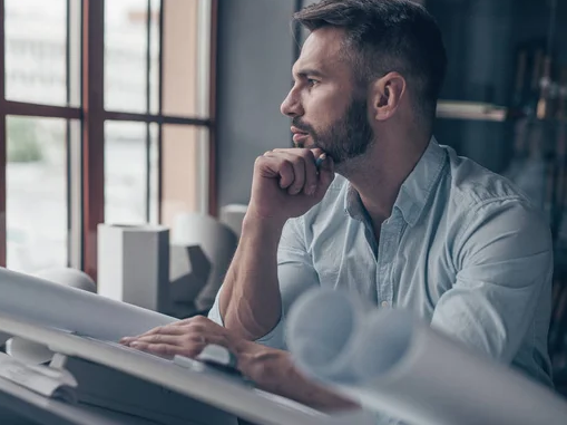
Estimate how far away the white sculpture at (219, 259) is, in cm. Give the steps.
Edges: (177, 215), (208, 309)
True span ~ 31.9 cm
Span in pixels = sqrt((208 - 177)**2 + (309 - 215)**2) = 99 px
Focal length ~ 720 px
Depth = focal length * true span / span in pixels = 720 * 31.9 / 99 = 232.0 cm
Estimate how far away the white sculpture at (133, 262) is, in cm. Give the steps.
Edges: (136, 225), (136, 305)
True span ~ 20.3 cm
Span in pixels = 305 - 225 = 80 px
Depth = focal length * true span / span in pixels = 720 * 20.3 / 80 = 182.7 cm
